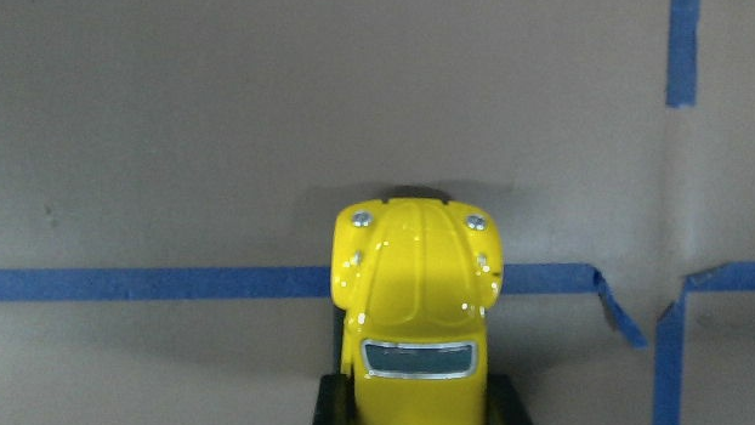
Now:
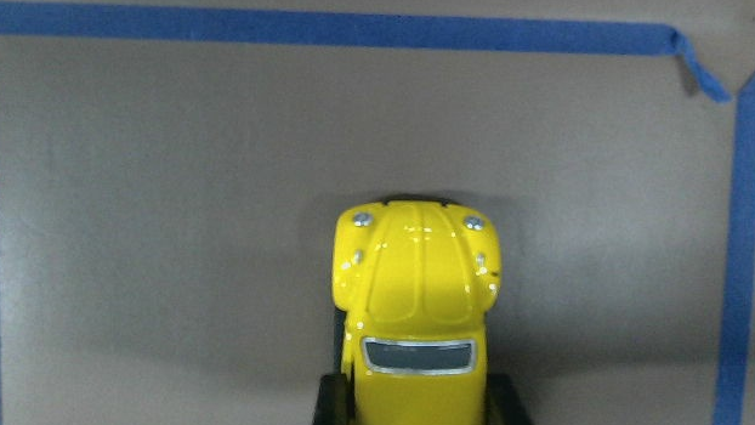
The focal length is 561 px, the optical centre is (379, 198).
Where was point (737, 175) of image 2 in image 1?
[660, 394]
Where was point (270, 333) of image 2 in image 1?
out of view
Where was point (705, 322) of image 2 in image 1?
out of view
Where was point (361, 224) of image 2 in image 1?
moved
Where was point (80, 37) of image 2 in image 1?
[18, 296]
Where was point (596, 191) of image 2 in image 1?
hidden
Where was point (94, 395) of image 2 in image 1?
out of view
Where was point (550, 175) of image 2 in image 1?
hidden
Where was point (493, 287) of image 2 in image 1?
moved
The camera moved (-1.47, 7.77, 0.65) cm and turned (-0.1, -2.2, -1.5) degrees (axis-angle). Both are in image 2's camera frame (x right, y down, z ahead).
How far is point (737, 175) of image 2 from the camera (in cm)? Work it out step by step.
Match in image 1: (660, 394)
Lens distortion: small
With the camera's turn undone = (660, 394) rotated by (0.1, 2.2, 1.5) degrees = (682, 405)
Disparity in y = 405 - 175 = 230 px
Pixels from centre = 405 - 198 = 207 px
Depth = (focal length × move down - pixels from centre × move ahead) / disparity = (561 × 7.77 - 207 × 0.65) / 230 = (4358.97 - 134.55) / 230 = 4224.42 / 230 = 18.4 cm
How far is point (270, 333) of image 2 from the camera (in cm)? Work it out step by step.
Match in image 1: out of view, so can't triangulate
Depth ≈ 18.3 cm
